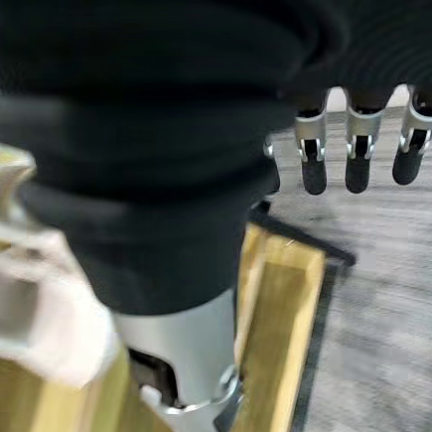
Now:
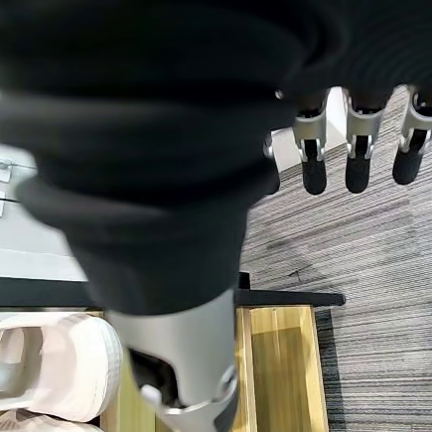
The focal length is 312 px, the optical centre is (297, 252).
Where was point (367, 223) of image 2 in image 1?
[406, 196]
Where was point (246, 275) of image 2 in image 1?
[268, 204]
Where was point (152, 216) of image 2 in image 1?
on the gripper
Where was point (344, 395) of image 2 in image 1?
[321, 345]
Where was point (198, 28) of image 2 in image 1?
on the gripper
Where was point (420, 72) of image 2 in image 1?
on the gripper
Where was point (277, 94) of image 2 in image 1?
on the gripper
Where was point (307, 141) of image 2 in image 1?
on the gripper
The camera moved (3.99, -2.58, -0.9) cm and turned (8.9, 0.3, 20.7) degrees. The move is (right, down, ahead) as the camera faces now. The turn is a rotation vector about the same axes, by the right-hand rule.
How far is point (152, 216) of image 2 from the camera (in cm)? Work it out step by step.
Same point in image 1: it moves with the camera, so can't triangulate
Depth ≈ 4.4 cm
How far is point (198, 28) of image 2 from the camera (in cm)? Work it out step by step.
Same point in image 1: it moves with the camera, so can't triangulate
Depth ≈ 3.8 cm
